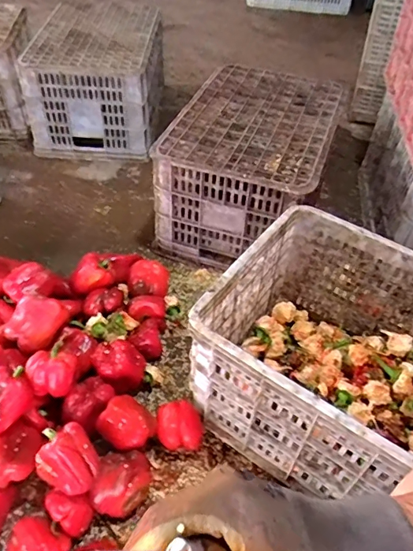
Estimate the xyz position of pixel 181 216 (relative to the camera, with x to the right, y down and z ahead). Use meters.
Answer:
(-0.055, -0.131, 1.039)

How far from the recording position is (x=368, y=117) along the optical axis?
1528mm

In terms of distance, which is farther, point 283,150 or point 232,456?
point 283,150

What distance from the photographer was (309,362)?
2.893 ft

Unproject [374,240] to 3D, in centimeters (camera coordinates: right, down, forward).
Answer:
(28.1, -5.9, 78.9)

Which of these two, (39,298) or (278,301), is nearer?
(39,298)

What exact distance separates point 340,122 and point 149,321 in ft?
3.63

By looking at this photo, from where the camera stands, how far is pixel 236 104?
113.8 centimetres

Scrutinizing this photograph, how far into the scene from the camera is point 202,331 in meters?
0.64

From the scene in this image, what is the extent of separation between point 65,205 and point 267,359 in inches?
27.85

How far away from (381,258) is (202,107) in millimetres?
561

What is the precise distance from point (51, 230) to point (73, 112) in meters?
0.36

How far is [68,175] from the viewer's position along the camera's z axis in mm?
1347

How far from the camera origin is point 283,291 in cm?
98.9

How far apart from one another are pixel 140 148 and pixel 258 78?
39.1cm

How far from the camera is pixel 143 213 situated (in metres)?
1.23

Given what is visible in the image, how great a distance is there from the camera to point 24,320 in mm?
814

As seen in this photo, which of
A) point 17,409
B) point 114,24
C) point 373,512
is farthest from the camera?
point 114,24

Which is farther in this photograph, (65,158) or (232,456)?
(65,158)

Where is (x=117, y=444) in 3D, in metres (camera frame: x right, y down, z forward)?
(-0.140, 0.267, 0.735)

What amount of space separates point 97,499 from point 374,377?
0.50 metres

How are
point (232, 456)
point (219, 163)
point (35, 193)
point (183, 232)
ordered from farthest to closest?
point (35, 193) > point (183, 232) > point (219, 163) > point (232, 456)

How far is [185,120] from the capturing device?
3.437ft
